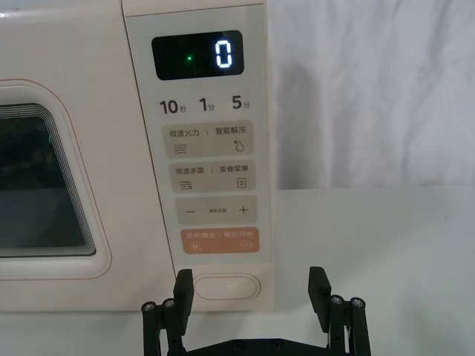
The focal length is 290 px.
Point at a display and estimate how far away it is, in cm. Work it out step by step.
Location: (210, 53)
Endpoints: (154, 59), (242, 52)
Apparent size = sqrt((242 - 154)**2 + (59 - 52)**2) = 88 px
Physical size ~ 5.2 cm
Distance = focal length * physical size / apparent size = 290 * 5.2 / 88 = 17.1 cm
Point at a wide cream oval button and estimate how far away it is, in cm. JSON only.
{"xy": [217, 285], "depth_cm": 24.0}
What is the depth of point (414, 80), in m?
0.480
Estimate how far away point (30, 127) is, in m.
0.198
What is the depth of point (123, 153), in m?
0.197
